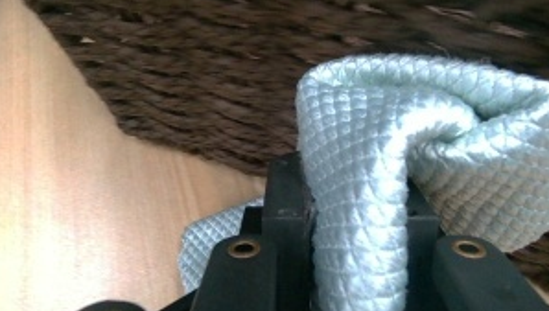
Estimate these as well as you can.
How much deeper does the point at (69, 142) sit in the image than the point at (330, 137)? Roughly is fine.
11 centimeters
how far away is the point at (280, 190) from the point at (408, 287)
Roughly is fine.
3 centimeters
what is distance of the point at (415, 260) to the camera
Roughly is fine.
7 centimeters
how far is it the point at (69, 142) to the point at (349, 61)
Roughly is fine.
15 centimeters
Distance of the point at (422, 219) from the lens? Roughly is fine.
7 centimeters
